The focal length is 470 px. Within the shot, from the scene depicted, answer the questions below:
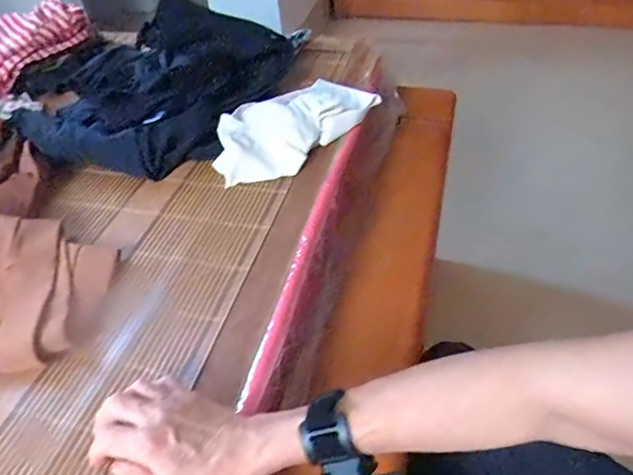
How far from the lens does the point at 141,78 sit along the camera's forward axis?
2.197 feet

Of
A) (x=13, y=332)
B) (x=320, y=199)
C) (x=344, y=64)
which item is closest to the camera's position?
(x=13, y=332)

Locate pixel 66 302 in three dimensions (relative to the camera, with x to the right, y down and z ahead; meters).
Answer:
(-0.260, 0.067, 0.488)

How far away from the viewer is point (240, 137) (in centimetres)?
63.3

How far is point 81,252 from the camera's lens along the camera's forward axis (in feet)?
1.752

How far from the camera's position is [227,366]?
17.37 inches

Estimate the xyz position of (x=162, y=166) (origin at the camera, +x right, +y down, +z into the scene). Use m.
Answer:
(-0.209, -0.096, 0.635)

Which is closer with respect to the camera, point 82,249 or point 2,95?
point 82,249

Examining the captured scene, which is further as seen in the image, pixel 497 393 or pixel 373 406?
pixel 373 406

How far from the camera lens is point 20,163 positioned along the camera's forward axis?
2.107 ft

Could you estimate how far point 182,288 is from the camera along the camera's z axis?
51.1 centimetres

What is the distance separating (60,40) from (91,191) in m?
0.425

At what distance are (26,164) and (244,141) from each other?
0.301 m

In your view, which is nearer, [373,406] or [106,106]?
[373,406]

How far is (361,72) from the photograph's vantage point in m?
0.782

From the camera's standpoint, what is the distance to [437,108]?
3.054ft

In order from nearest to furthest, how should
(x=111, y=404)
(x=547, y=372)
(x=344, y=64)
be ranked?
1. (x=547, y=372)
2. (x=111, y=404)
3. (x=344, y=64)

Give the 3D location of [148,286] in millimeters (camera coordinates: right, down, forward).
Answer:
(-184, 54, 513)

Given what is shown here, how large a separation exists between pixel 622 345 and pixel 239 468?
265mm

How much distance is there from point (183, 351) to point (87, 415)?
0.313 ft

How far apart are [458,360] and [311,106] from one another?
44.4 cm

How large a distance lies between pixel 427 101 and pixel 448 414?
2.412ft

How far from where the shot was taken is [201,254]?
1.795ft
